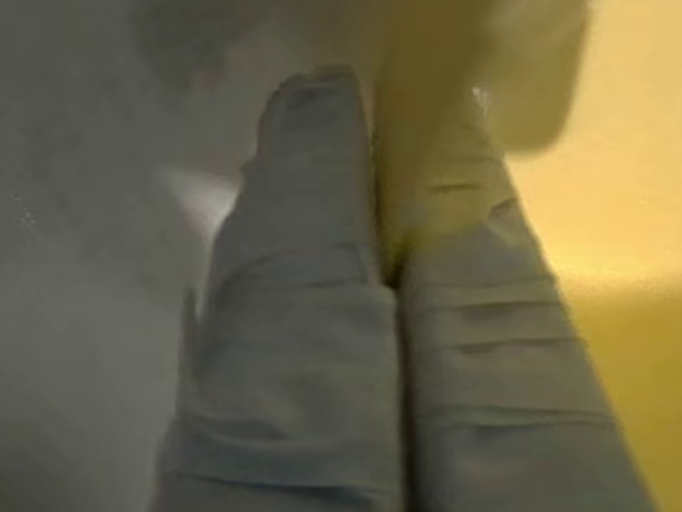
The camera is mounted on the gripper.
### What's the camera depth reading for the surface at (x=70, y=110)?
14cm.

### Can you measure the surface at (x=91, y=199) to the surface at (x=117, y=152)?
1cm.

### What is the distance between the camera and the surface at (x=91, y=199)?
15cm.

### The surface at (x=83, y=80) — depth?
14cm.

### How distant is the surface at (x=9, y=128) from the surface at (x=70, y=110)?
1cm.

